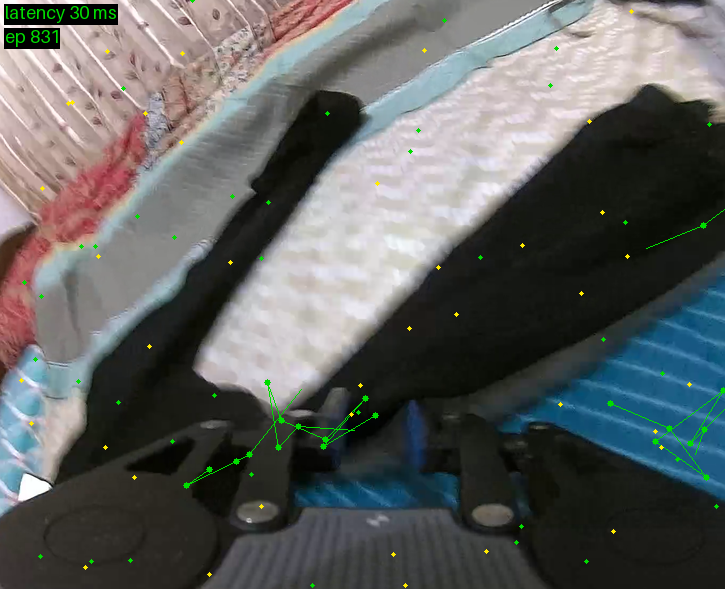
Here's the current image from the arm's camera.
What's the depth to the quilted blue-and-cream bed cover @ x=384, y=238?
around 28.2 cm
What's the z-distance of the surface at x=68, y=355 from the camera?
around 74.1 cm
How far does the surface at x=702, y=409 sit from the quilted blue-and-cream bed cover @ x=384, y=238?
around 22.5 cm
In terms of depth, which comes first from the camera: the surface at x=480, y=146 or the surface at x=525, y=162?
the surface at x=525, y=162
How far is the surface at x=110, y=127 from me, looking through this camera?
around 116.9 cm
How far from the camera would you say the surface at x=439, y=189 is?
around 27.5 cm
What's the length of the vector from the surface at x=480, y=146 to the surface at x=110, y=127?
around 144.8 cm
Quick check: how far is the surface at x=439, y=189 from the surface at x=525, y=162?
around 6.5 cm
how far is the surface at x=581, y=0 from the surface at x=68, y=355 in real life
around 112.8 cm
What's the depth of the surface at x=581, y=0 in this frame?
around 31.0 cm
